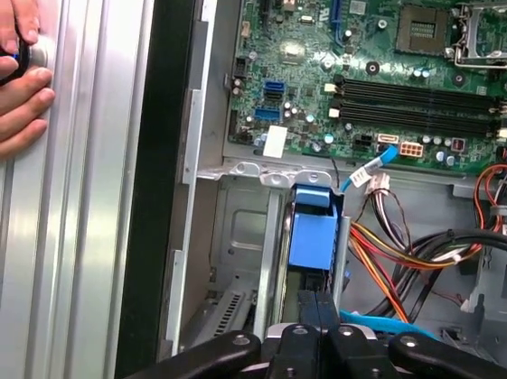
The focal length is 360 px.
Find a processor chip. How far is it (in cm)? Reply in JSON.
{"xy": [422, 29], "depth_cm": 30.7}
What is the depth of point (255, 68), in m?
0.32
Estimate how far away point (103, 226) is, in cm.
34.6
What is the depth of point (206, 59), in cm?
16.6
